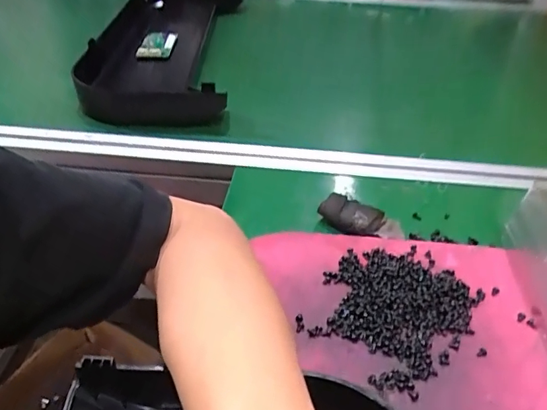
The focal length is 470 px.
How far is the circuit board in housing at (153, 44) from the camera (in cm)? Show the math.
Edge pixels: (135, 57), (177, 34)
Physical size ≈ 7.6 cm
Size in pixels = √((177 - 135)² + (57 - 34)²) = 48 px
Distance from the camera = focal length × physical size / size in pixels = 470 × 7.6 / 48 = 74.4 cm
